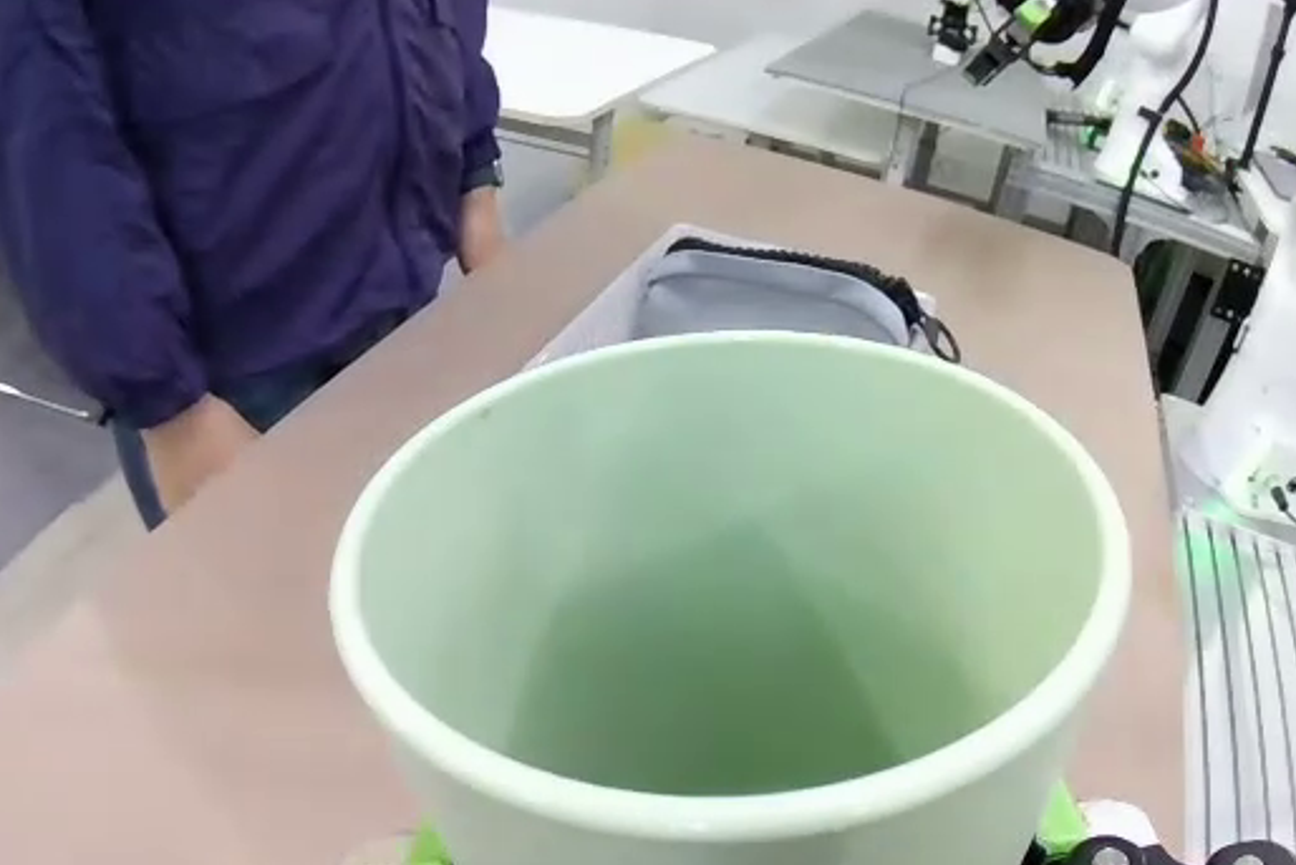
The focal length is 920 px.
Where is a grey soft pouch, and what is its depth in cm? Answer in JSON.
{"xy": [704, 286], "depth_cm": 63.5}
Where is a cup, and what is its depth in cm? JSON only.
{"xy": [727, 626], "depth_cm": 13.4}
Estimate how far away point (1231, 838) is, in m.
0.542
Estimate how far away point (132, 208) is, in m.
0.491
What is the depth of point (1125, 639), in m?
0.509
